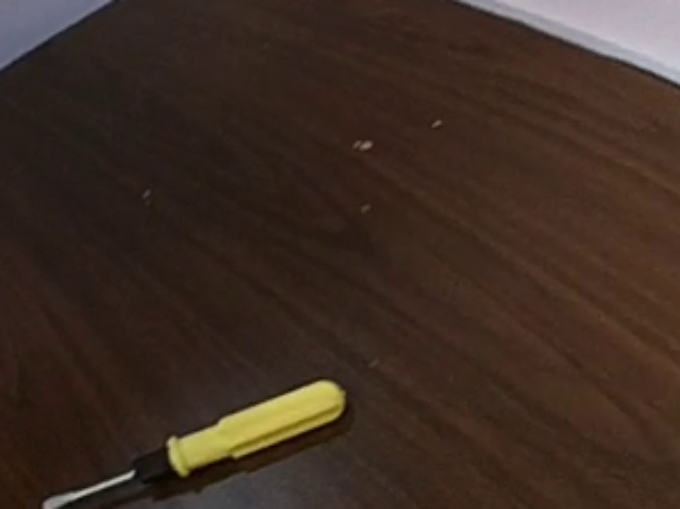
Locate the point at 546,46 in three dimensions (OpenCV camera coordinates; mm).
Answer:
(148, -148, 524)

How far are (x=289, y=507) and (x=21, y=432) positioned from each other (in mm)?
151

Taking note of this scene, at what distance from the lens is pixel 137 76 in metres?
0.585

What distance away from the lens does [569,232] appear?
40.3 cm

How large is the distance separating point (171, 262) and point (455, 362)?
17.5 centimetres

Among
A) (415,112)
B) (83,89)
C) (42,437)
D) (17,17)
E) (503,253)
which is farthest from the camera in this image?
(17,17)

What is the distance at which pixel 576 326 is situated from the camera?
36.3 centimetres

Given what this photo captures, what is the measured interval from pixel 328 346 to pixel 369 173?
0.126 metres

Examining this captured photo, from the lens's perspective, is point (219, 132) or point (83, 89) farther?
point (83, 89)

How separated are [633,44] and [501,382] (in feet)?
0.997

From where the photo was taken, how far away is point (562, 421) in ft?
1.082

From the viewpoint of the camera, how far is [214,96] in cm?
54.3

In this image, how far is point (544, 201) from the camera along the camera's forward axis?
0.422m

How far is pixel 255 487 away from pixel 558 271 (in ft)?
0.609

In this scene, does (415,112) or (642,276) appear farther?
(415,112)

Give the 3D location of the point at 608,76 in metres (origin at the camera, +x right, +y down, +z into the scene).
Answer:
(0.181, -0.120, 0.491)

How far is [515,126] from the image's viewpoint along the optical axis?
1.543ft

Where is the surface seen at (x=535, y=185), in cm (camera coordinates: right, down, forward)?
(11.2, -4.0, 43.2)

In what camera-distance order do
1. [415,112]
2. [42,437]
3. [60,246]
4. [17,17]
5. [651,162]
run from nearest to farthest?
[42,437], [651,162], [60,246], [415,112], [17,17]

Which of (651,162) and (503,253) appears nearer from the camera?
(503,253)

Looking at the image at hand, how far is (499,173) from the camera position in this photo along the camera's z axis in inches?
17.46

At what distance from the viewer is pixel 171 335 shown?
0.398 meters

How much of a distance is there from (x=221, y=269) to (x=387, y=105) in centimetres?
16.3
